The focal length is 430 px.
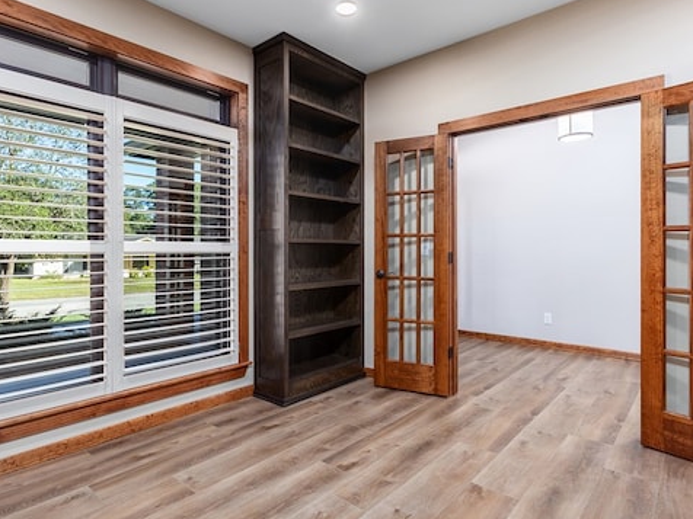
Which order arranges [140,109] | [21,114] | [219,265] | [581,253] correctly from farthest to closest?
[581,253], [219,265], [140,109], [21,114]

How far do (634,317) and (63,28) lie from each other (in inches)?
216

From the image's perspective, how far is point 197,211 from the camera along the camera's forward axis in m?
3.22

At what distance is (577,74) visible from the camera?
2846mm

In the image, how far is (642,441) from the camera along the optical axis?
8.38ft

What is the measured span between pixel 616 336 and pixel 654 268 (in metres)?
2.62

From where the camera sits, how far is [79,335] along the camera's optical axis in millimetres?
2585

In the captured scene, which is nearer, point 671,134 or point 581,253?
point 671,134

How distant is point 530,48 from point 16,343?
12.2ft

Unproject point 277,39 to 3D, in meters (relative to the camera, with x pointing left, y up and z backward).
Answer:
(0.53, 1.68, -3.29)

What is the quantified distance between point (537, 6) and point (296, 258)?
2.59 metres

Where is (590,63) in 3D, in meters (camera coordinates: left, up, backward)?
(-1.58, 1.28, -2.79)

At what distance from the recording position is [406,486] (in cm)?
215

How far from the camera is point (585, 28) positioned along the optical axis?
2.82 metres

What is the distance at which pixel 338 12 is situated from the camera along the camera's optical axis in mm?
2958

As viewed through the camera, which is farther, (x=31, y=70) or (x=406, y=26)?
(x=406, y=26)

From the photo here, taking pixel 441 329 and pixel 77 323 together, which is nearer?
pixel 77 323

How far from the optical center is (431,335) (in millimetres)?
3608

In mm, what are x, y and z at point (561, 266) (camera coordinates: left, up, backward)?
(-2542, -87, -5093)

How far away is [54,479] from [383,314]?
2502 mm

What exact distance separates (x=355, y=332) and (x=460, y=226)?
8.73 feet

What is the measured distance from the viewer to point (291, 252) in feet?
12.4

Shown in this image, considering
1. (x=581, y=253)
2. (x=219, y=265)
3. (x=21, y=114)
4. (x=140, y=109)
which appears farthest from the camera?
(x=581, y=253)
